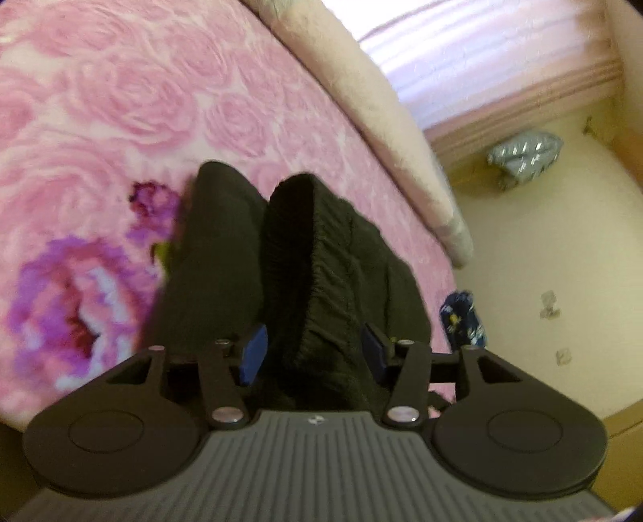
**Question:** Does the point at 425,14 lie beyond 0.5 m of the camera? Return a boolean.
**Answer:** true

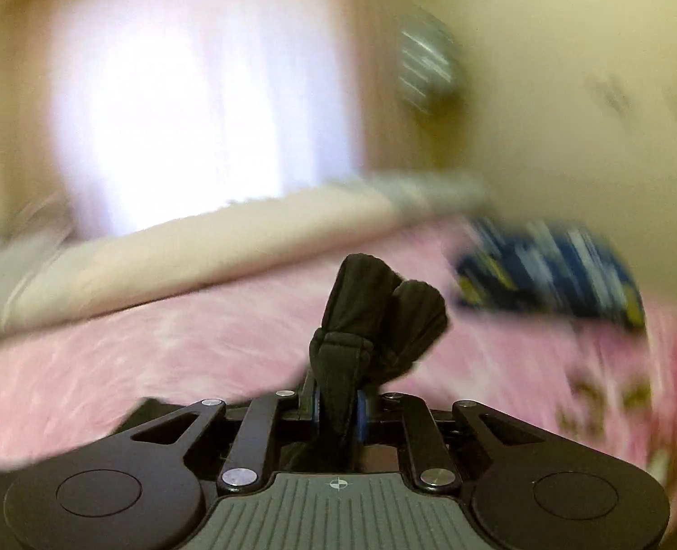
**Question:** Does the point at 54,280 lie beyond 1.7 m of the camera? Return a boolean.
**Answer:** false

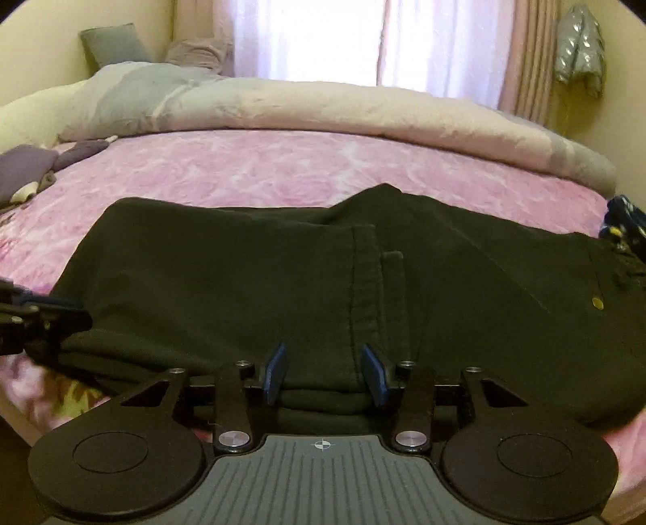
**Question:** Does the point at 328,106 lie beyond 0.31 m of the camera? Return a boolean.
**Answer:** true

